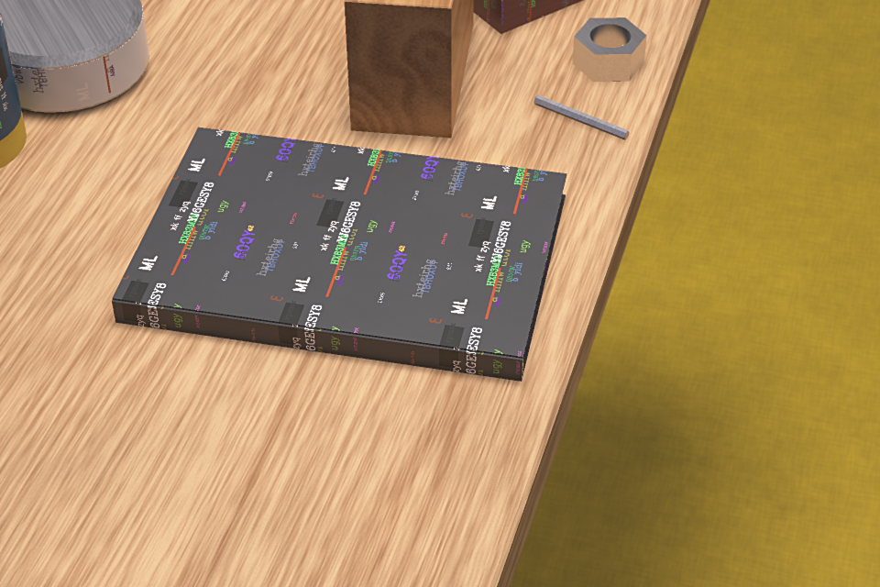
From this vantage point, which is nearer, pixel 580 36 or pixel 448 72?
pixel 448 72

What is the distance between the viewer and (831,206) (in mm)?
2045

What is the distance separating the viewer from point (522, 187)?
30.79 inches

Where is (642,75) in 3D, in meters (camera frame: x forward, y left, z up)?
(0.868, -0.103, 0.111)

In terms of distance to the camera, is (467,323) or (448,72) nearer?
(467,323)

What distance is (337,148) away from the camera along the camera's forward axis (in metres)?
0.804

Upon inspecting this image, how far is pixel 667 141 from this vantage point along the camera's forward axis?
2.138 m

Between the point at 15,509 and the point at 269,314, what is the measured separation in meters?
0.134

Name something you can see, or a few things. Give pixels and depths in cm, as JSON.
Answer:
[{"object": "nut", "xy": [609, 49], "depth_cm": 85.5}, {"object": "book", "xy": [348, 252], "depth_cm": 75.0}]

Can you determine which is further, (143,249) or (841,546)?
(841,546)

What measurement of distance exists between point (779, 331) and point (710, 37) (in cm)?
56.6

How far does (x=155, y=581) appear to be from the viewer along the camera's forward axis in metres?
0.638

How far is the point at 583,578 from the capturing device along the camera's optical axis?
1.647 m

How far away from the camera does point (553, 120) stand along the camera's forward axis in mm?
841

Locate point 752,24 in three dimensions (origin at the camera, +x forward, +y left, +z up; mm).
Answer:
(2324, -426, 367)

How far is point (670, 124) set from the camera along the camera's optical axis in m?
2.164

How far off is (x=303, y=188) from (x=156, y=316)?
0.098 metres

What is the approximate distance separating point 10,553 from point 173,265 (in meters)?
0.155
